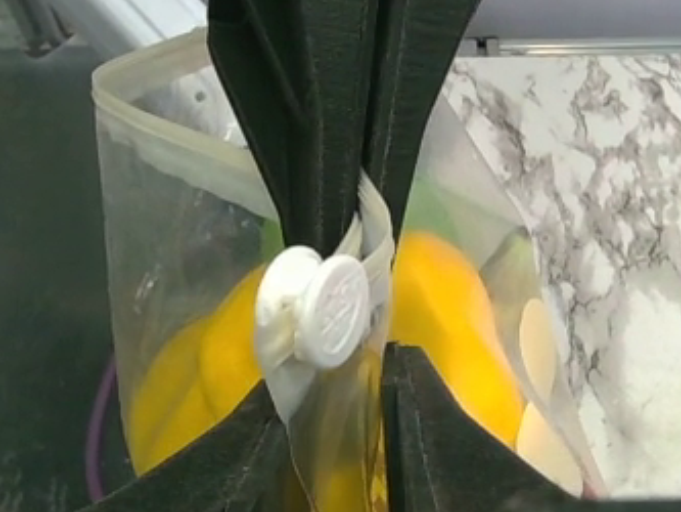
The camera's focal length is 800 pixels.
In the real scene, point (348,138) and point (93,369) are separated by 427 millimeters, point to point.
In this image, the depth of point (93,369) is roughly 520 millimeters.
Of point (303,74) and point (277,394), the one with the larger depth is point (303,74).
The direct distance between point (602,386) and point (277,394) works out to 410 millimeters.
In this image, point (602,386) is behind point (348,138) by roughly 347 millimeters.
